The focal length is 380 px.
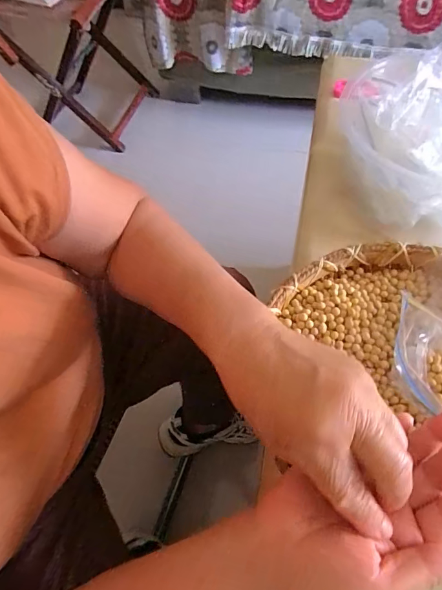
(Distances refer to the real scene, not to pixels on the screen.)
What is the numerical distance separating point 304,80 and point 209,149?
1.302 ft

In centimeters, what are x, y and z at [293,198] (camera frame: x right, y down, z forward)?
(27.1, -34.0, 141.2)

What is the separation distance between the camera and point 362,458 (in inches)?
7.07

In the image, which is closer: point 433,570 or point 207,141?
point 433,570

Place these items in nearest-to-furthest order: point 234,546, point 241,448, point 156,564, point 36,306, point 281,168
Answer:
point 234,546, point 156,564, point 36,306, point 241,448, point 281,168

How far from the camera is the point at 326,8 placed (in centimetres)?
107.8

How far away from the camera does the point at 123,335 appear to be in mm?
516

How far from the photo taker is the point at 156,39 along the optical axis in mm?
1275

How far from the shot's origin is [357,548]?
0.183 m

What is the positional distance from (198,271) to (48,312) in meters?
0.114

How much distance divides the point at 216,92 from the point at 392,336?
4.451 ft

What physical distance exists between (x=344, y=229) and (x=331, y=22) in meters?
0.924

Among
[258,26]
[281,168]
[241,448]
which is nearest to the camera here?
[241,448]

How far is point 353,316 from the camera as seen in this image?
324mm

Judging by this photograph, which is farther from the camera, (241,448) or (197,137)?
(197,137)

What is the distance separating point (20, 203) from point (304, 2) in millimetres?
1149

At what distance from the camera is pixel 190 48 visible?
1261 mm

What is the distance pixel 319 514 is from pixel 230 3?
1.293 meters

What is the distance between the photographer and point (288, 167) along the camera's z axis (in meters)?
1.362

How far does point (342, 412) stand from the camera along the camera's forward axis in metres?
0.180

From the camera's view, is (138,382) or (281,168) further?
(281,168)

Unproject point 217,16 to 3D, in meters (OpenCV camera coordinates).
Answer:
(-0.002, -0.772, 1.153)

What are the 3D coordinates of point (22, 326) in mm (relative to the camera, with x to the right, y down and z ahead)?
(-135, 23, 272)
